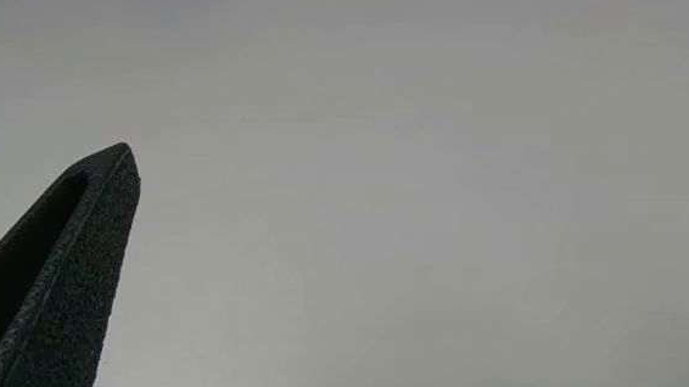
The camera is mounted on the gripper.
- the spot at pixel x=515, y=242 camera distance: 0.288 m
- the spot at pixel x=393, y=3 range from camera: 0.434 m
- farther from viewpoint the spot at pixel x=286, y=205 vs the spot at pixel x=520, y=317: the spot at pixel x=286, y=205
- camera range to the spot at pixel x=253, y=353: 0.261 m
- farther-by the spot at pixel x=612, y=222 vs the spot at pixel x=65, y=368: 0.198 m
